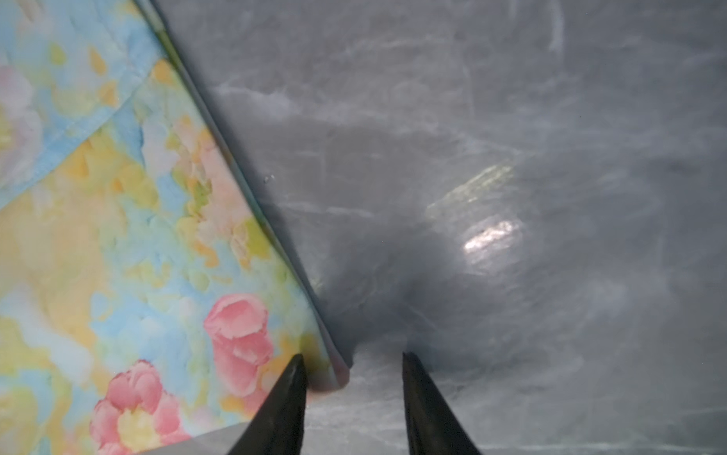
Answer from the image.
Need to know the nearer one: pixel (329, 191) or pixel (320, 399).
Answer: pixel (329, 191)
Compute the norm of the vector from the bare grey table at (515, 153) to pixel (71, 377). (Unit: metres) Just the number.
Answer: 0.203
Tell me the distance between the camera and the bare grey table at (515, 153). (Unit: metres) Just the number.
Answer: 0.078
